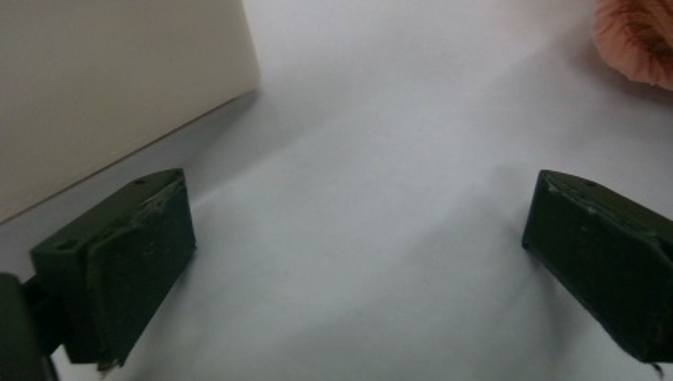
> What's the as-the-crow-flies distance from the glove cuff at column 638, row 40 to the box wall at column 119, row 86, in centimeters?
15 centimeters
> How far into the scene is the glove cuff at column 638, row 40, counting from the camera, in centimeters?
11 centimeters
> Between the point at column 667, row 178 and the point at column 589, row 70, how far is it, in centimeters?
5 centimeters
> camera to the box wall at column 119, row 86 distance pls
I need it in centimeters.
8 centimeters
